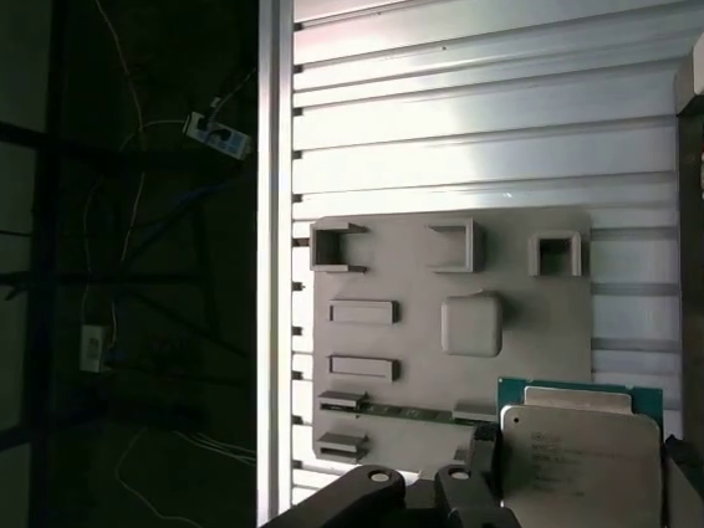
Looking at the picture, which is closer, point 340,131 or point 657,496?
point 657,496

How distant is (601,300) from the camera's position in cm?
32.5

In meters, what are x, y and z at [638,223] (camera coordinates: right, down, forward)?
(0.186, -0.027, 0.320)

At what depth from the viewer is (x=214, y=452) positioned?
4.500 feet

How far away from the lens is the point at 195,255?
140.8 centimetres

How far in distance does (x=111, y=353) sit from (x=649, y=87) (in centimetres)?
154.8

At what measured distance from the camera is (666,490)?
143mm

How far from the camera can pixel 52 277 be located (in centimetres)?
158.3

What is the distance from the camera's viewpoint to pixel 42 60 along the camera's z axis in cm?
155.9

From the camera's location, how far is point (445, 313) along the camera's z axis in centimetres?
23.5

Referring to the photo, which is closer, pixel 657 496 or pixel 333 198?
pixel 657 496

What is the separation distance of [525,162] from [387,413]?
0.198m

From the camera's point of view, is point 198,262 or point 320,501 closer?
point 320,501

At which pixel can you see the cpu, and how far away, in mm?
(581,462), 152 mm

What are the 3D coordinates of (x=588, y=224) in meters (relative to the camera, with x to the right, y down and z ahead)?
(0.157, -0.026, 0.327)

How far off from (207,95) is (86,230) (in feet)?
1.919

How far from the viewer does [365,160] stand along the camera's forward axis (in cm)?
38.3

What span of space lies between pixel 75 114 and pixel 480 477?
1.805 metres
